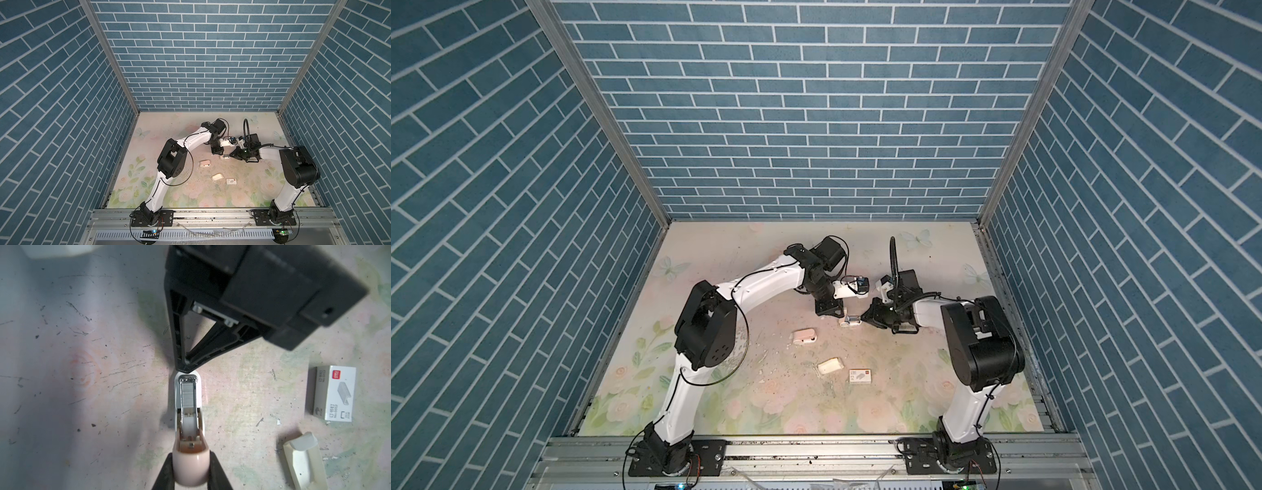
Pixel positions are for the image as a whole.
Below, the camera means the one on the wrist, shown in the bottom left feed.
the cream open tray at pixel <304, 459> lateral displacement: 14 cm right
end effector to the cream open tray at pixel <304, 459> axial: 4 cm
